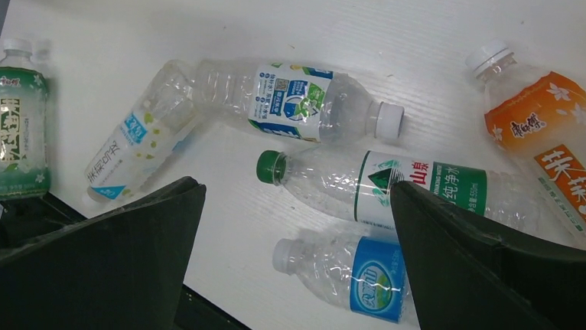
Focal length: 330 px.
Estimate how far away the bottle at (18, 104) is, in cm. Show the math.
Real size ≈ 21.9 cm
Edges: (18, 39), (18, 197)
Size in pixels = 197 - 39 = 158 px
Depth = focal length · real size / size in pixels = 330 · 21.9 / 158 = 45.7 cm
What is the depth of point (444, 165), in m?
0.254
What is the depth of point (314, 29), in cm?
34.2
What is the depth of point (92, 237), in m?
0.078
